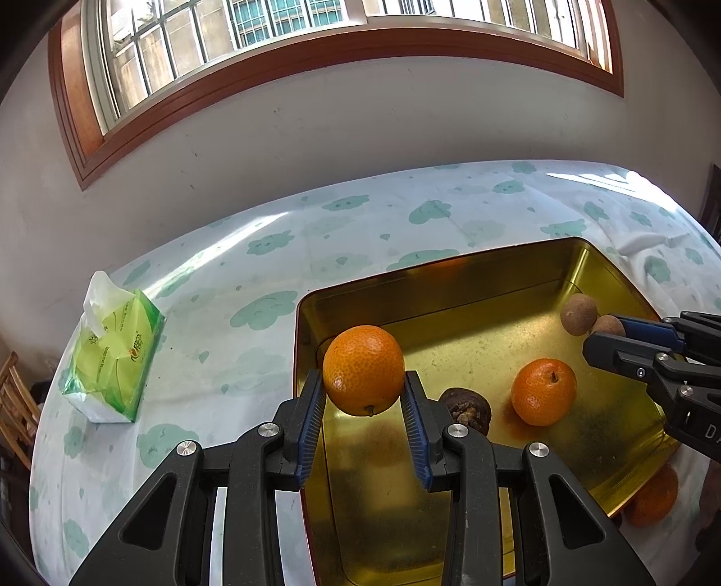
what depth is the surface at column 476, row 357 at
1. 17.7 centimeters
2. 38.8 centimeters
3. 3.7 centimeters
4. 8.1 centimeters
1. 17.7 centimeters
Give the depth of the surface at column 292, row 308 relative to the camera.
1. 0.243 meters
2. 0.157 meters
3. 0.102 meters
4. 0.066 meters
1. 0.243 meters
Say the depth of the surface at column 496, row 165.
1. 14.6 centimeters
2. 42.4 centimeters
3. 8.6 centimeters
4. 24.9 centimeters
2. 42.4 centimeters
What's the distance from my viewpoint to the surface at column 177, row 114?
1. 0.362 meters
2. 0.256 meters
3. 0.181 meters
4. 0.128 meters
1. 0.362 meters
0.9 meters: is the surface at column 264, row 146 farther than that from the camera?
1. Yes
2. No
2. No
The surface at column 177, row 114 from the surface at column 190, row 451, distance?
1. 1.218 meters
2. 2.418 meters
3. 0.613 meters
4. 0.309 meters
3. 0.613 meters
